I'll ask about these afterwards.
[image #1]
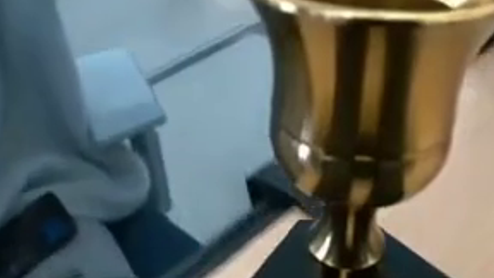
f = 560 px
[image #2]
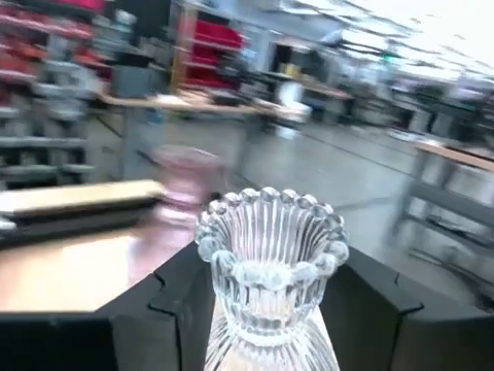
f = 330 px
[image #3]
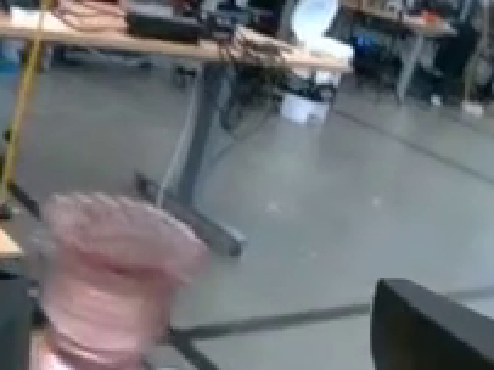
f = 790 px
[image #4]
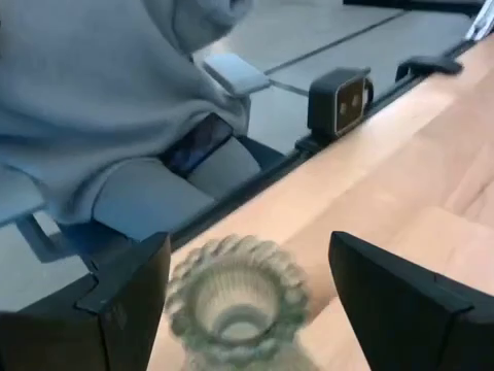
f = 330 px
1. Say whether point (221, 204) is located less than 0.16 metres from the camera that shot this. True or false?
False.
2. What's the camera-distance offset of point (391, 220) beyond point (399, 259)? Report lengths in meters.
0.148
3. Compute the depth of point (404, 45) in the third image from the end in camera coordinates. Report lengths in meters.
5.385
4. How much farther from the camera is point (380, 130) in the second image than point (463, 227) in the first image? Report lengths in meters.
5.624
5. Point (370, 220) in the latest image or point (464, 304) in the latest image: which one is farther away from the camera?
point (370, 220) in the latest image
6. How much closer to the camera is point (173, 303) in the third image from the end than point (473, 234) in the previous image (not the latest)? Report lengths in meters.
4.061
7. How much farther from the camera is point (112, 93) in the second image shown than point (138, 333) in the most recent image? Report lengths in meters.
1.880
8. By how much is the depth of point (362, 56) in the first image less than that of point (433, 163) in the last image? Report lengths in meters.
0.209
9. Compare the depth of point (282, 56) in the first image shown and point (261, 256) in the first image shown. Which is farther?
point (261, 256) in the first image shown
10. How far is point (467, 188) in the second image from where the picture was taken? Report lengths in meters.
2.834
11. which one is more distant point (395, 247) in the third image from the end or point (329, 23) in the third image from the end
point (329, 23) in the third image from the end
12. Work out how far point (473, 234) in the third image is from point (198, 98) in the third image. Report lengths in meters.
1.736
